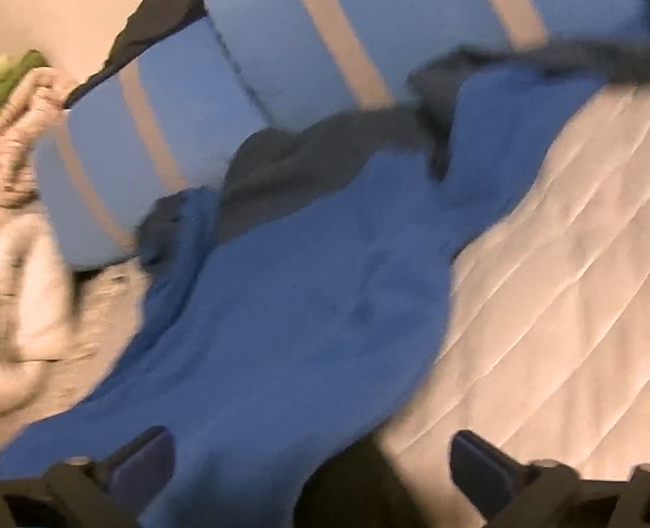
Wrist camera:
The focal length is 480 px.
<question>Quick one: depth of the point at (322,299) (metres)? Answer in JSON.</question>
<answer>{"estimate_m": 0.419}</answer>
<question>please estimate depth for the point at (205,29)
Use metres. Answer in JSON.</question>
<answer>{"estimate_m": 0.688}</answer>
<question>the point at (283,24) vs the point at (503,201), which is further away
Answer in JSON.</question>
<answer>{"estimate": "point at (283,24)"}</answer>
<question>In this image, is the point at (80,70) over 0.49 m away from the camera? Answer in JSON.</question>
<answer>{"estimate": true}</answer>
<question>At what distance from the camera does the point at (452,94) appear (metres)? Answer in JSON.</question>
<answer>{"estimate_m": 0.421}</answer>
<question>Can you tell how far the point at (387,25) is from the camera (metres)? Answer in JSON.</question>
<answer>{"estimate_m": 0.539}</answer>
